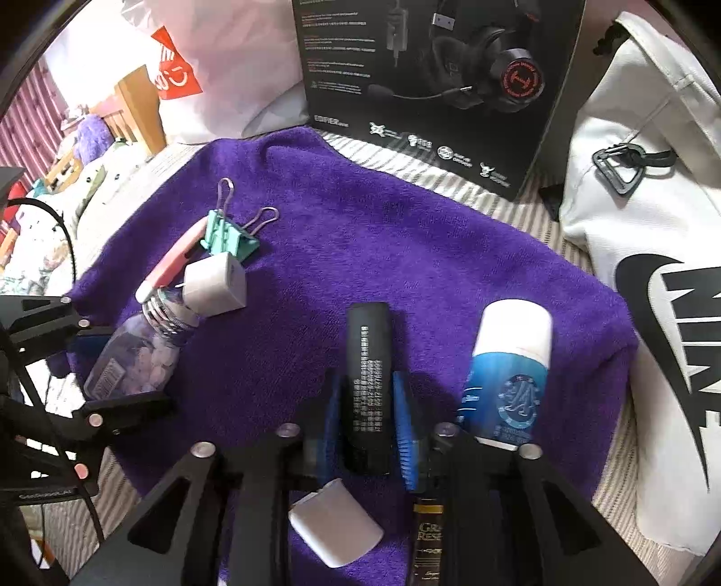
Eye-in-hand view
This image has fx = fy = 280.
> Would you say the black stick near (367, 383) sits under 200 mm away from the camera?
yes
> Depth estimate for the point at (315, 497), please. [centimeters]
8.4 cm
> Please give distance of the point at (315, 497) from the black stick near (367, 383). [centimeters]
5.3 cm
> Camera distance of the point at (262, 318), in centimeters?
14.5 cm
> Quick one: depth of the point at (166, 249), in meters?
0.172 m
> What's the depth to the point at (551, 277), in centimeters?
12.1 cm
